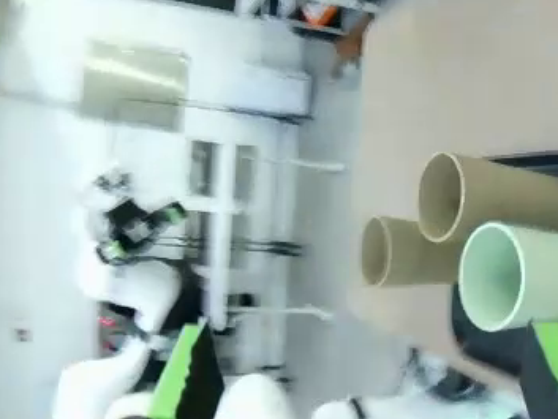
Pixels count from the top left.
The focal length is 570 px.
[request] The point at (252,13) and the point at (282,158): how much farther off is the second one?
[reply] Approximately 84 cm.
[request] Based on this photo, what's the distance between the point at (557,29) and the point at (0,11)?
[reply] Approximately 444 cm.
[request] How far away from the viewer does the point at (0,11) sit?
[reply] Approximately 395 cm.
[request] The point at (557,29): less than 90 cm from camera? Yes or no?
[reply] Yes.
[request] Judging from the image, how far is the point at (282,158) from the point at (62,10)?
[reply] Approximately 214 cm.
[request] For this image, determine the depth of the point at (62,10).
[reply] Approximately 409 cm.
[request] Need depth of the point at (68,282) from the camera.
[reply] Approximately 420 cm.
